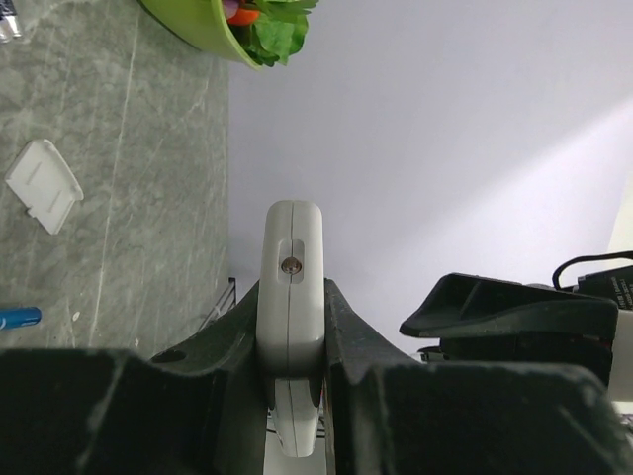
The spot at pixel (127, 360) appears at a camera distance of 40 millimeters.
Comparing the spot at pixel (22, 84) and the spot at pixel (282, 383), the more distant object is the spot at pixel (22, 84).
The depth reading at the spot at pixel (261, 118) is 763 millimeters.
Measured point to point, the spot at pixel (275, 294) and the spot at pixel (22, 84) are 210 millimeters apart.
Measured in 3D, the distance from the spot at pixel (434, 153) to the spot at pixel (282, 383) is 780 millimeters.
